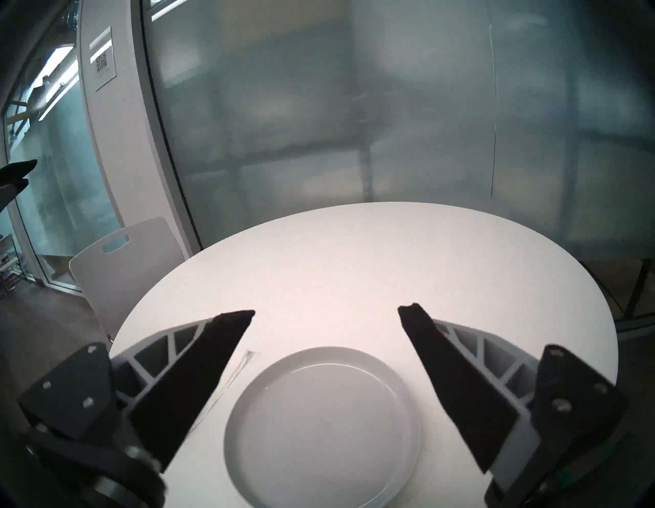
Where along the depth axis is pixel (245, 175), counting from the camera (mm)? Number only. 1083
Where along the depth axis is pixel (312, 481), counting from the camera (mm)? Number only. 182
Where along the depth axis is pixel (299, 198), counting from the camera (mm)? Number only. 1066
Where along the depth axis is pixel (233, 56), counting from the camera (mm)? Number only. 860
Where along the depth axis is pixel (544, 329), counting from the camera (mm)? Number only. 277
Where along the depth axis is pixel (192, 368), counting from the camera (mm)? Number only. 74
